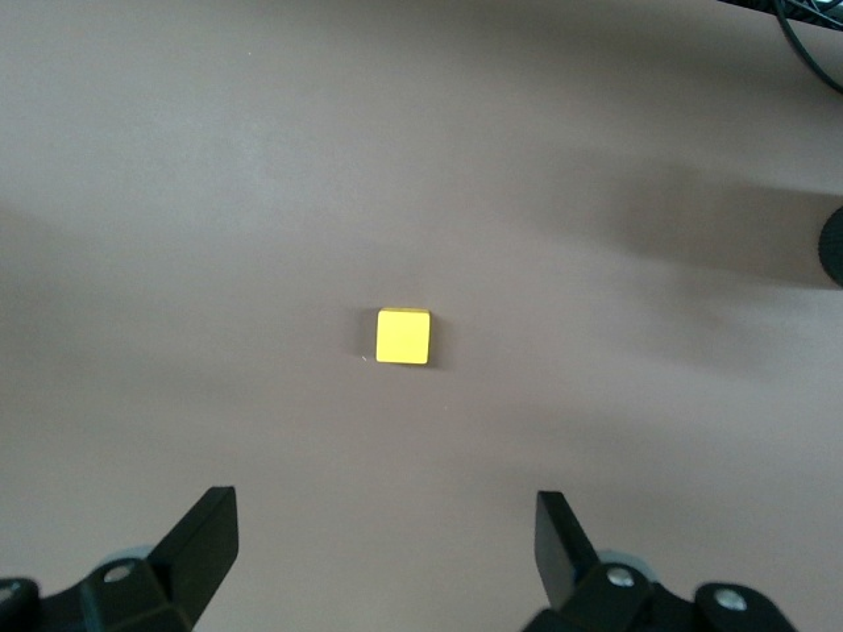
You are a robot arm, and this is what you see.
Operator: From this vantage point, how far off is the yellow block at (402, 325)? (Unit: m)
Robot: 0.492
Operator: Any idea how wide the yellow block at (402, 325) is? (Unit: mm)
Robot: 49
